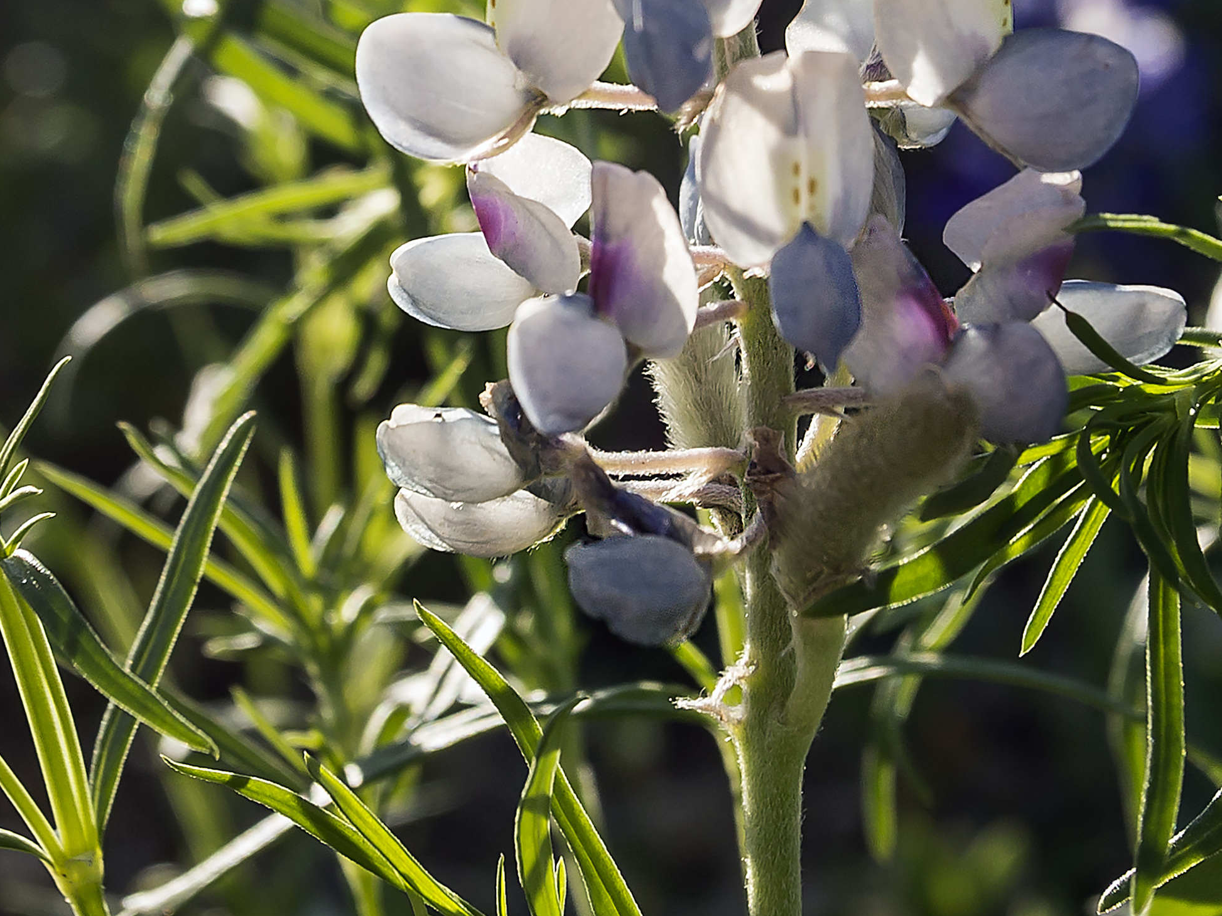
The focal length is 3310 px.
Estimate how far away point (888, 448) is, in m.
0.22
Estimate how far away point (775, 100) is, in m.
0.22
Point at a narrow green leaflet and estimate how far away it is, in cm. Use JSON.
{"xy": [169, 608], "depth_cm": 24.6}
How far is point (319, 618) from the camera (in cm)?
30.2
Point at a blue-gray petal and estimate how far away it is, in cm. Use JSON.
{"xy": [1050, 96], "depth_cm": 23.2}
